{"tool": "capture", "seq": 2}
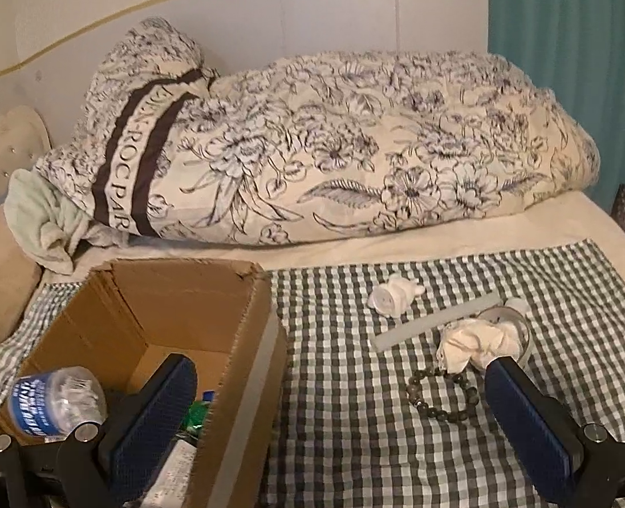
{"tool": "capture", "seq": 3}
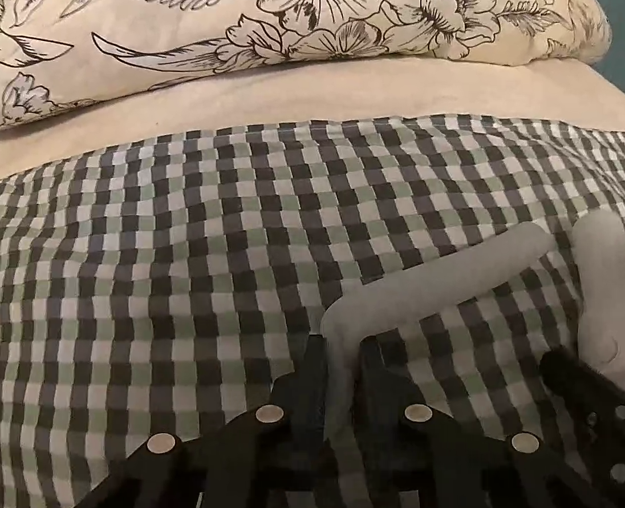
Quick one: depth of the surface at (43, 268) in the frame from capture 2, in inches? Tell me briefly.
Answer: Roughly 25.5 inches from the viewpoint.
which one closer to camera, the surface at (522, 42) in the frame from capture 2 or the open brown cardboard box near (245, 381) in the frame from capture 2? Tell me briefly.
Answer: That's the open brown cardboard box near (245, 381) in the frame from capture 2.
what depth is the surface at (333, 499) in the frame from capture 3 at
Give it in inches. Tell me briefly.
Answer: I'd estimate 3.8 inches.
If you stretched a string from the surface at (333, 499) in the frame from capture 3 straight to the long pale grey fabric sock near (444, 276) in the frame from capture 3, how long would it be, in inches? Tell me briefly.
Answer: approx 3.9 inches
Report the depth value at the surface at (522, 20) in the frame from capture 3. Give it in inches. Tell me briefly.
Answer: Around 10.0 inches.
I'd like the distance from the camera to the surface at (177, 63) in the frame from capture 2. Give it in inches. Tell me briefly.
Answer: The surface at (177, 63) in the frame from capture 2 sits about 29.6 inches away.
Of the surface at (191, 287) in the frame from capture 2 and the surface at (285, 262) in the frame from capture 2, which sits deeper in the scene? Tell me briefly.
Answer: Probably the surface at (285, 262) in the frame from capture 2.
